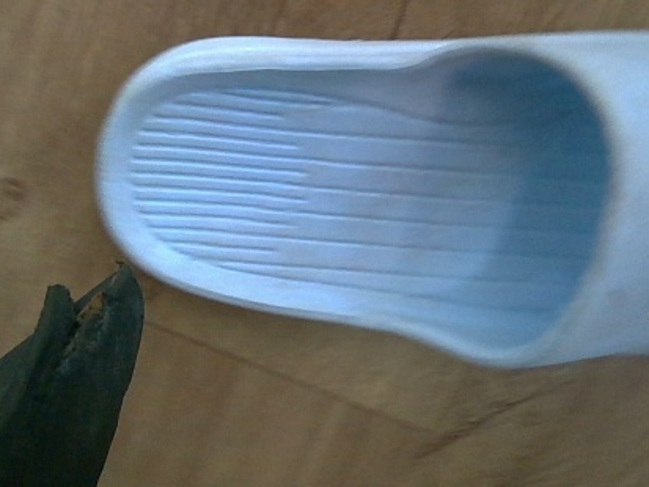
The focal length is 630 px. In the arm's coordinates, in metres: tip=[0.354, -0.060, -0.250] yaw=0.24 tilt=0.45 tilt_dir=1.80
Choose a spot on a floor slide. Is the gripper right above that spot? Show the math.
Floor slide: pixel (368, 189)
Spot straight below the gripper: (359, 205)
Offset right in the picture ≈ 0.002 m
Offset up in the picture ≈ 0.006 m
Picture right, in the arm's axes = (cos(yaw), sin(yaw)) = (cos(0.24), sin(0.24)) = (0.971, 0.238)
Picture up, in the arm's axes = (-sin(yaw), cos(yaw)) = (-0.238, 0.971)
Move = offset right · picture right + offset up · picture up = 0.002 · (0.971, 0.238) + 0.006 · (-0.238, 0.971) = (0.001, 0.006) m
New position = tip + move = (0.354, -0.060) + (0.001, 0.006) = (0.355, -0.054) m
Distance to move = √(0.001² + 0.006²) = 0.006 m
Lined up (within 0.02 m)? 0.006 < 0.02, so yes
